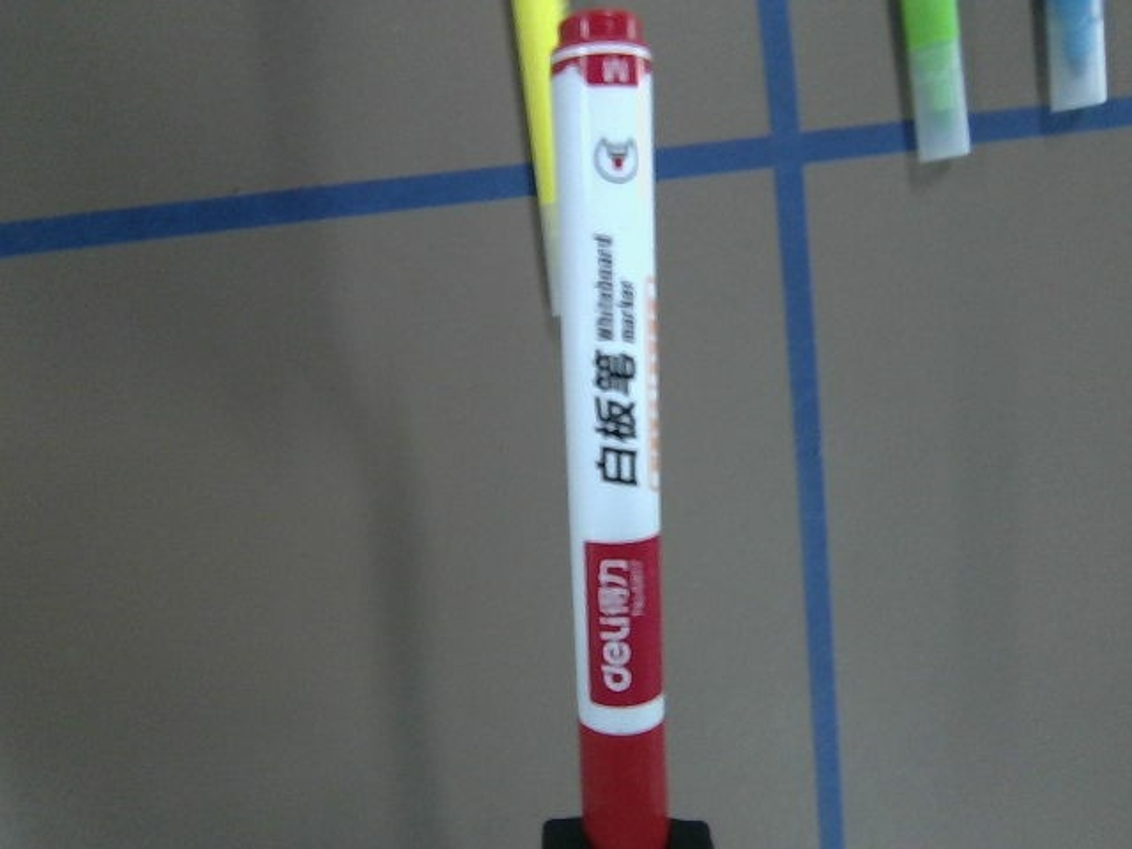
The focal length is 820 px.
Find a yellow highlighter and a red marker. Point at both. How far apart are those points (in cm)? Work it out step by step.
Yellow highlighter: at (536, 87), depth ≈ 24.0 cm
Red marker: at (604, 61), depth ≈ 11.3 cm
Offset across the image ≈ 5.1 cm
Depth offset = 24.0 - 11.3 = 12.7 cm
Total distance = sqrt(offset across the image^2 + depth offset^2) = sqrt(5.1^2 + 12.7^2) = 13.7 cm
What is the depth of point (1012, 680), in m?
0.312
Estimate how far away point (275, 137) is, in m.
0.239
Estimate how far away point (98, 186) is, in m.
0.236
